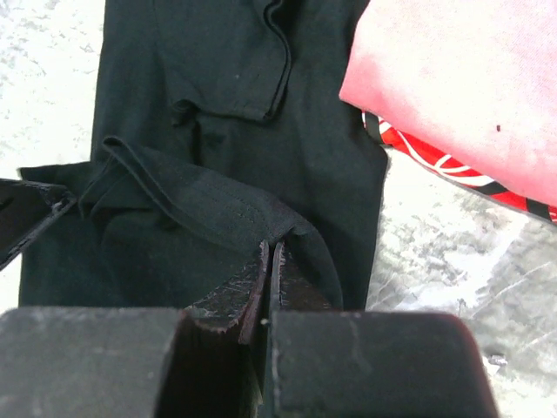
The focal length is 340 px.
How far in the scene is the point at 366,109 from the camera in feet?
0.564

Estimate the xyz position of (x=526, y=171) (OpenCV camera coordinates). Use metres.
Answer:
(0.097, -0.015, 0.136)

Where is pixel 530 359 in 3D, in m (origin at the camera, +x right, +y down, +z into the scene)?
(0.129, 0.080, 0.178)

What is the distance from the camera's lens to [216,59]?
223mm

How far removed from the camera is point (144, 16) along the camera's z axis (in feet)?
0.796

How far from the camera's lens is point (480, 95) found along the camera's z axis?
137mm

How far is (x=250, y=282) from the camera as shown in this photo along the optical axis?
0.097 meters

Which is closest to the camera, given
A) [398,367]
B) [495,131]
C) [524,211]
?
[398,367]

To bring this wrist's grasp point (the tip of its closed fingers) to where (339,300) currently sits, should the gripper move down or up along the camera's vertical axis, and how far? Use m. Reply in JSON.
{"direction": "down", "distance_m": 0.030}

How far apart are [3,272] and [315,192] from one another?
31.3cm

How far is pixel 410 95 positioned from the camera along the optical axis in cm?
15.0

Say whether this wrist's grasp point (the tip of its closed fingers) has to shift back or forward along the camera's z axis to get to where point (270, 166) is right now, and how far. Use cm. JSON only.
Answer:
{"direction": "forward", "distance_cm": 6.8}

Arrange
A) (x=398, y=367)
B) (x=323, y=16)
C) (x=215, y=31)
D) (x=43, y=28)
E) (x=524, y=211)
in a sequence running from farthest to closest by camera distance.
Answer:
(x=43, y=28)
(x=215, y=31)
(x=323, y=16)
(x=524, y=211)
(x=398, y=367)

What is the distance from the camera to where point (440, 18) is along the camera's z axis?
0.140 metres

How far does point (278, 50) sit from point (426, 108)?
10.6 cm

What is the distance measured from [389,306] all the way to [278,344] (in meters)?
0.186

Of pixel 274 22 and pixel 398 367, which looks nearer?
pixel 398 367

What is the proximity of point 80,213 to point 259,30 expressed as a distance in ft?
0.543

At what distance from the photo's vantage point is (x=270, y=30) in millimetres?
211

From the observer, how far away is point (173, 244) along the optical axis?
0.719ft

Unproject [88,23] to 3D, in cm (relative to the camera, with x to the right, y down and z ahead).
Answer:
(-16.6, -15.5, 28.5)

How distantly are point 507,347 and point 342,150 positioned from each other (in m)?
0.139

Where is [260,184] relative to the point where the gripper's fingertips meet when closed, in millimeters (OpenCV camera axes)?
(-11, -33, 70)

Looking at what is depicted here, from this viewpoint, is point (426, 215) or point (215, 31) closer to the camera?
point (426, 215)

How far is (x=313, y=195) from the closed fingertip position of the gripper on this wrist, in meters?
0.065

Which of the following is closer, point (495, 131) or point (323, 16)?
point (495, 131)

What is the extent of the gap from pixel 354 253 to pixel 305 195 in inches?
1.77
